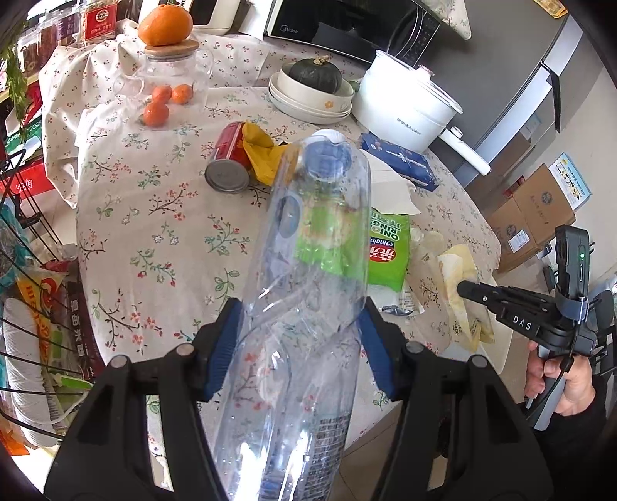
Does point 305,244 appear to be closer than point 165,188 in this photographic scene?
Yes

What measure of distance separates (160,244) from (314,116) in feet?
1.092

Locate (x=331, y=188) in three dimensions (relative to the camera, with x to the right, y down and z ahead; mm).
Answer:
(19, -30, 129)

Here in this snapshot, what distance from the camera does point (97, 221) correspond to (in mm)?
187

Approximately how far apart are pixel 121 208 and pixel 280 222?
0.205 metres

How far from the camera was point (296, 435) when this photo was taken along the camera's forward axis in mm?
70

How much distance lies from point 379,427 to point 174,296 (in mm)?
243

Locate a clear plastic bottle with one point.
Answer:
(309, 278)

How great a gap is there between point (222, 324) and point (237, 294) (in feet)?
0.406

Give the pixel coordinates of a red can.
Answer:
(228, 162)

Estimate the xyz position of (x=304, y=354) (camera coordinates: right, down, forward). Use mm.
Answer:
(2, 45, 88)

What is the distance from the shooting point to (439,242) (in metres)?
0.354

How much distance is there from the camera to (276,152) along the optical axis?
10.41 inches

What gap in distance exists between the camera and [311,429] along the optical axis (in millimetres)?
72

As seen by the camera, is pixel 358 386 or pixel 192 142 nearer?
pixel 358 386

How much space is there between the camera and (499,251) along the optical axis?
449 millimetres

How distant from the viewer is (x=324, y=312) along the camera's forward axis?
3.88 inches

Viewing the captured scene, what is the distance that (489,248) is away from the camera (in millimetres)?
428

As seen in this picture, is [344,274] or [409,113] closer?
[344,274]
